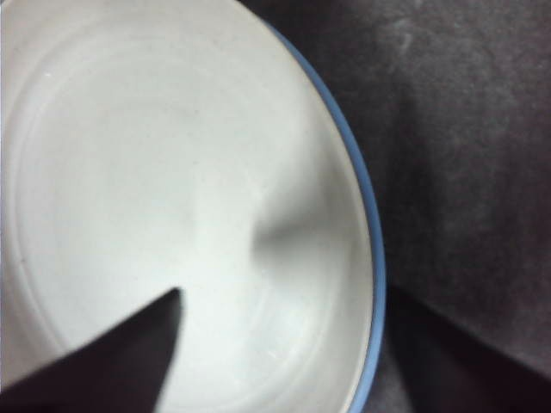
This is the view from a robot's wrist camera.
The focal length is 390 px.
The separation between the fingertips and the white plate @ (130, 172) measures 9.1 centimeters.
